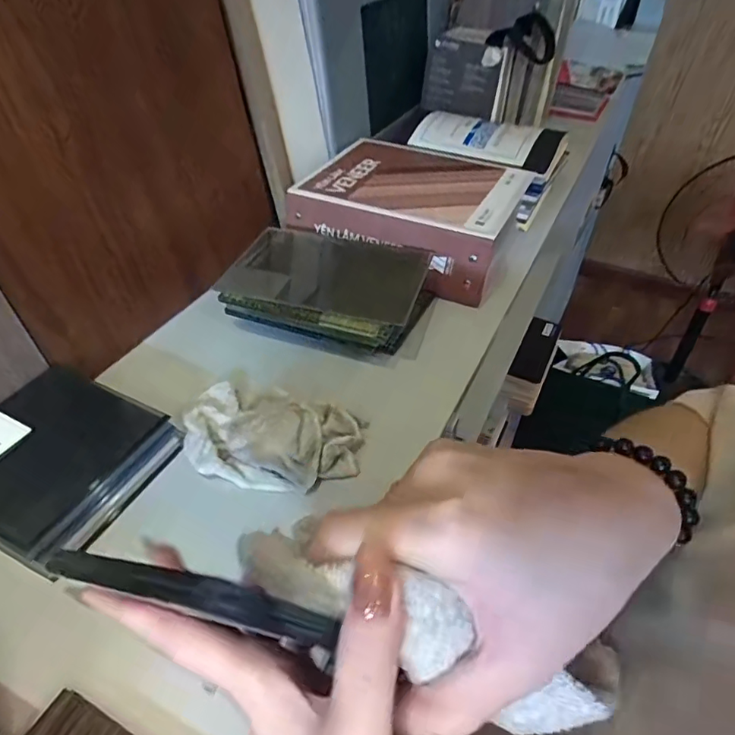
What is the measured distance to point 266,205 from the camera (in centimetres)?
60.0

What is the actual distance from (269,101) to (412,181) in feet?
0.571

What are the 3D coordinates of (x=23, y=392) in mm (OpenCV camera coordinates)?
(-259, 19, 392)

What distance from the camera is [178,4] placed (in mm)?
445

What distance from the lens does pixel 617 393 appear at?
1493 millimetres

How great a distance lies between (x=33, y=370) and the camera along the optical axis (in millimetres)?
399

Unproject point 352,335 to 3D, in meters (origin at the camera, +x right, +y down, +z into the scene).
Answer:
(-0.012, -0.026, 0.437)

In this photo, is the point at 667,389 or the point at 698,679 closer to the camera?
the point at 698,679

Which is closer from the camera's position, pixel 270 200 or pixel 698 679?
pixel 698 679

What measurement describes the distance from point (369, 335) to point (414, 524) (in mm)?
279

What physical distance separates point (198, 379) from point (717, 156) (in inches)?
100.82

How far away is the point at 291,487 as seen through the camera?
36.6 centimetres

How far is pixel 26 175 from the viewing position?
37.0cm

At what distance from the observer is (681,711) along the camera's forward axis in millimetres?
176

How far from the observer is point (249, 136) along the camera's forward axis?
56.4cm

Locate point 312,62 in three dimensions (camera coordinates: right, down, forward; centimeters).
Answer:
(-6.3, -34.7, 59.3)

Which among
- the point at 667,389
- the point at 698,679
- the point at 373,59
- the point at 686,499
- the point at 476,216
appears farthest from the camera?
the point at 667,389

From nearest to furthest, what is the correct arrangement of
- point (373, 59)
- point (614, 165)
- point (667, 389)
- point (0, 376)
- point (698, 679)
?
point (698, 679), point (0, 376), point (373, 59), point (614, 165), point (667, 389)

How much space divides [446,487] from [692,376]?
7.862 feet

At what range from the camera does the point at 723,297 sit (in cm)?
178.4

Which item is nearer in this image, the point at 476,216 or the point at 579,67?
the point at 476,216

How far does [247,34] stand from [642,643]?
22.62 inches

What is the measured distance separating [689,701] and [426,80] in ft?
2.586
